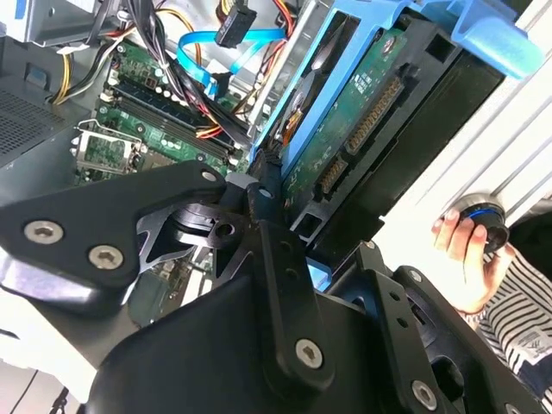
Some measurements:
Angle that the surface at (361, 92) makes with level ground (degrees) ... 83°
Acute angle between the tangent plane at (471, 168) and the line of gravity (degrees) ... 90°
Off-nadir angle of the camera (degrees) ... 32°
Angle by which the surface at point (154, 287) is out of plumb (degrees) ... 10°
